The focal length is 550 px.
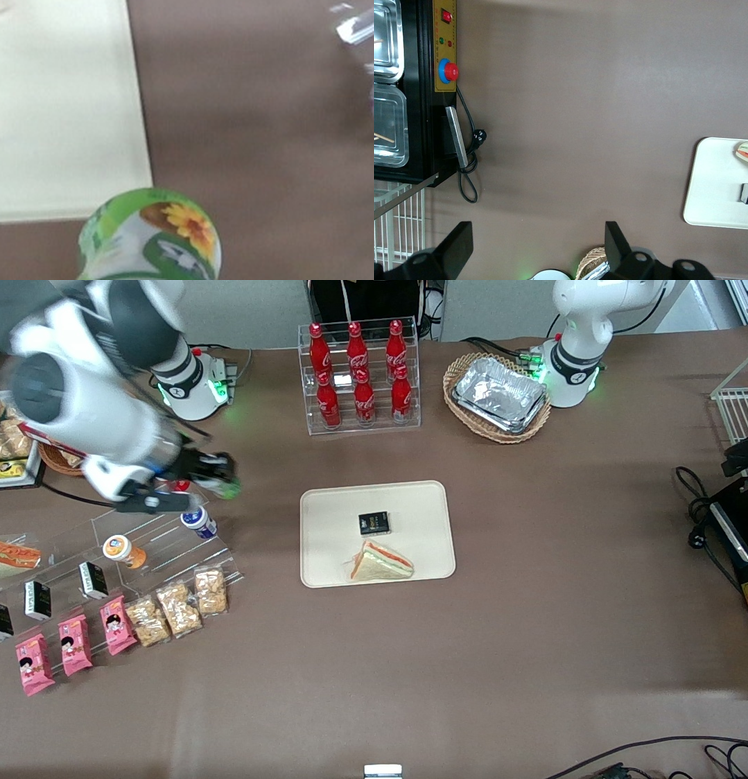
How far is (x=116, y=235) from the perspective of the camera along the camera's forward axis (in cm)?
16.8

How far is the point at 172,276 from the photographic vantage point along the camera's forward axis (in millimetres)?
140

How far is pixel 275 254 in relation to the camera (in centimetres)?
54.9

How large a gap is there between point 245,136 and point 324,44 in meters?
0.109

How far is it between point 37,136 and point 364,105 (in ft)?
0.994

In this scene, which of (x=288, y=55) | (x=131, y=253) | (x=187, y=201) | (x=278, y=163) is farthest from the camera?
(x=278, y=163)

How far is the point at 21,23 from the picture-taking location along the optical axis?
1.575 feet

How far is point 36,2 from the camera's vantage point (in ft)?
1.548

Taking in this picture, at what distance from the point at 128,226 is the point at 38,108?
36.3 cm

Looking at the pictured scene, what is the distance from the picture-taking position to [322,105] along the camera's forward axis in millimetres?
488

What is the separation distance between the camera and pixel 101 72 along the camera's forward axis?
49.0 cm

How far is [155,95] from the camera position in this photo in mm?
498

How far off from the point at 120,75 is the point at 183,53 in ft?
0.196

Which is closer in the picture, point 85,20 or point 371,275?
point 85,20

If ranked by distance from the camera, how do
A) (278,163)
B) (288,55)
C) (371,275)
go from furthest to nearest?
(371,275), (278,163), (288,55)

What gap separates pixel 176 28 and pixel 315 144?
16.5cm

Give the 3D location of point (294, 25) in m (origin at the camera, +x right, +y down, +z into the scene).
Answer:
(0.091, -0.099, 0.463)

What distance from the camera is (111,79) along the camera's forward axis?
1.614 feet

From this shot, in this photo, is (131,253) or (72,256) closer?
(131,253)

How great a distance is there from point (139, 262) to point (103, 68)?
14.26 inches

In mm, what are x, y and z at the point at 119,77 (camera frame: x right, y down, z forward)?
(-61, -57, 490)

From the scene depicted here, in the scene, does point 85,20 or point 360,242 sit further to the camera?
point 360,242

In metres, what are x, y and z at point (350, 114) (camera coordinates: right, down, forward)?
(0.146, -0.022, 0.489)
